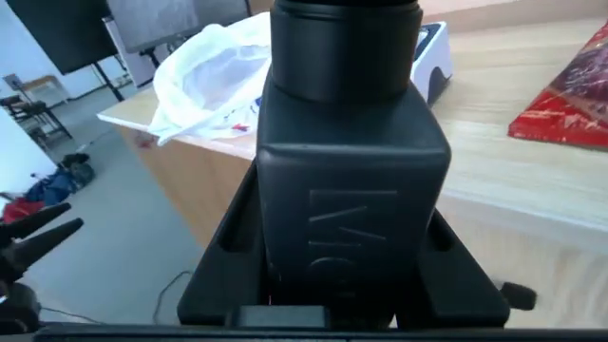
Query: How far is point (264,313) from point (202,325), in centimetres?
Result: ~1.4 centimetres.
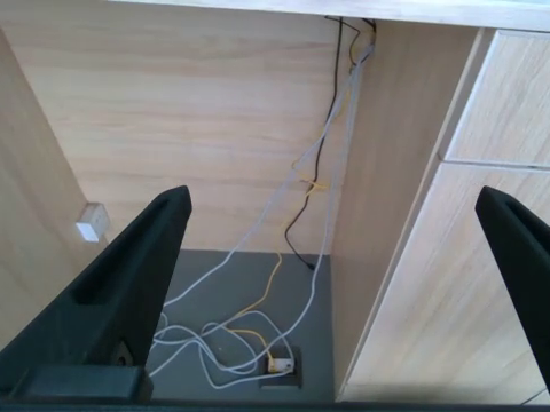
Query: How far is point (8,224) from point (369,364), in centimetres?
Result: ~80.0 centimetres.
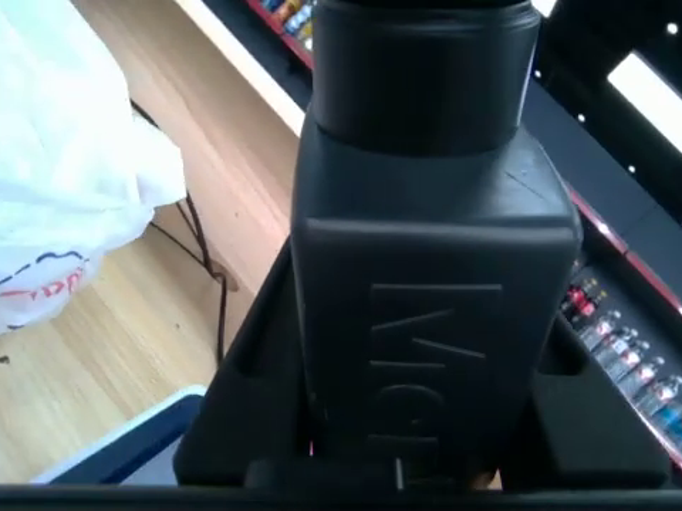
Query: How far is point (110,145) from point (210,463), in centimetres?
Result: ~24.5 centimetres.
